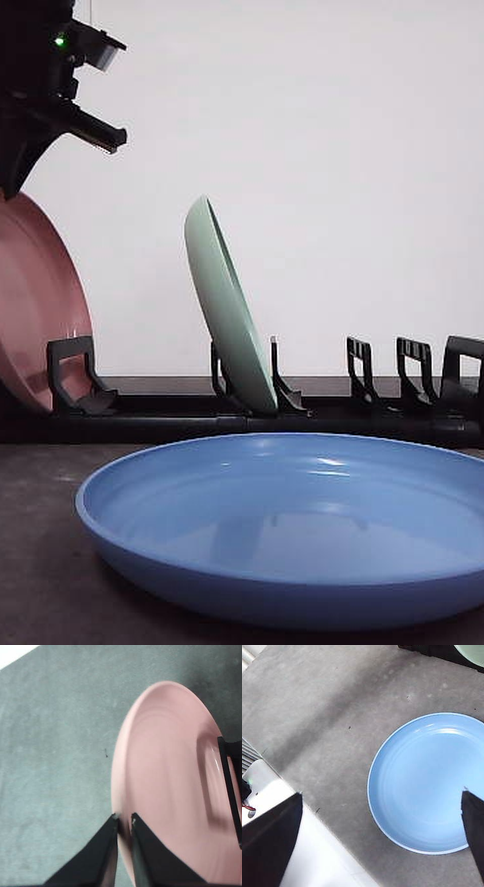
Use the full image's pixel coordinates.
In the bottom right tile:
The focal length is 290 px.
<question>In this picture, the blue plate at pixel 440,780 is left of the gripper or right?</question>
<answer>Hmm, right.</answer>
<question>Forward distance along the gripper's axis, fingertips to the blue plate at pixel 440,780?</question>
<answer>24.4 cm.</answer>
